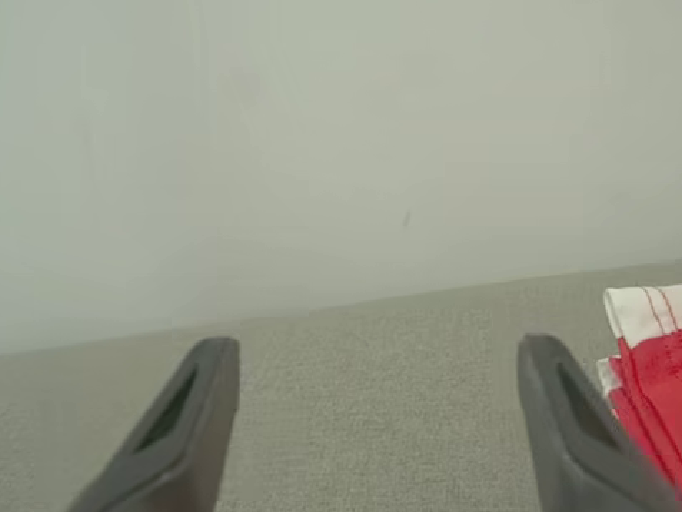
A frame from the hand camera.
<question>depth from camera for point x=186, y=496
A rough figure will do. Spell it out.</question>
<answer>Eight centimetres.</answer>
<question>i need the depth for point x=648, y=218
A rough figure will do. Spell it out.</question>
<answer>Fifty-seven centimetres.</answer>
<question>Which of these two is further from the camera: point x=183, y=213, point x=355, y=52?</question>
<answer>Point x=183, y=213.</answer>
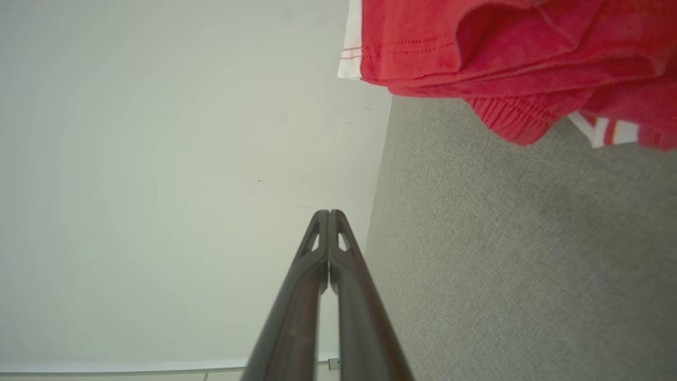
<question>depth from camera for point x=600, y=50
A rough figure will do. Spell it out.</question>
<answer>Six centimetres.</answer>
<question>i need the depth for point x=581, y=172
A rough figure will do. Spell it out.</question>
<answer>Eleven centimetres.</answer>
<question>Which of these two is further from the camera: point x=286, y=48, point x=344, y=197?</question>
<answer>Point x=344, y=197.</answer>
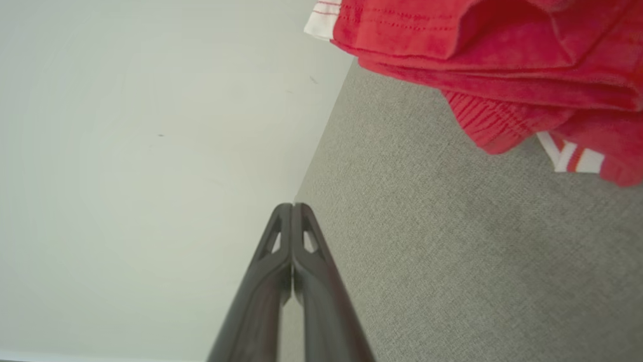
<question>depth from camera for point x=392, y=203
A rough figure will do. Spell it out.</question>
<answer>Twenty-three centimetres.</answer>
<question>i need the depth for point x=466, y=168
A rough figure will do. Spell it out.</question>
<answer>Seventeen centimetres.</answer>
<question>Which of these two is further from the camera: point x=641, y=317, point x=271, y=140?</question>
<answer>Point x=271, y=140.</answer>
